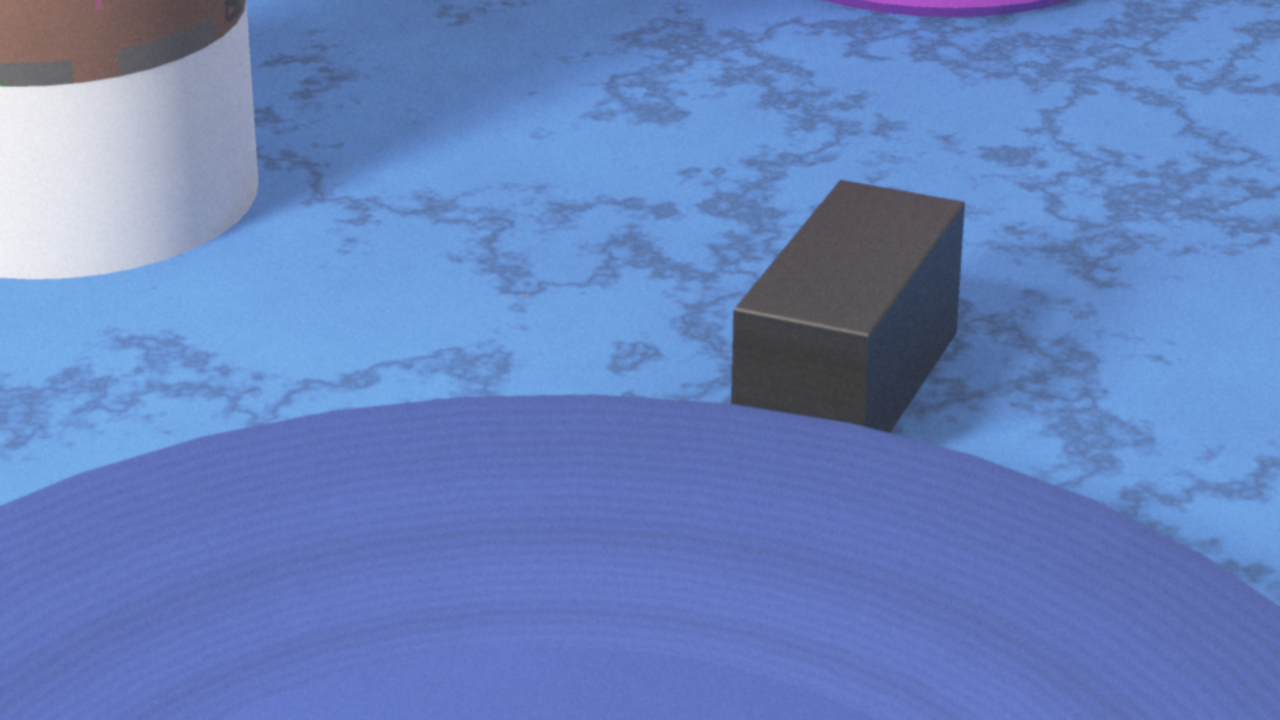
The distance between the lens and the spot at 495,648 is 438 mm.
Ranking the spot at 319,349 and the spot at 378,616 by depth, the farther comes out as the spot at 319,349.
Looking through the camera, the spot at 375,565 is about 447 mm away.
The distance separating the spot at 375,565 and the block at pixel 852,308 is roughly 94 mm.
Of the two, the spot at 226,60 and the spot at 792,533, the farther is the spot at 226,60.
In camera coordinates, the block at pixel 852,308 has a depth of 484 mm.
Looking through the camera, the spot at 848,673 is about 430 mm away.
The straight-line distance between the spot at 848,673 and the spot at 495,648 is 54 mm.
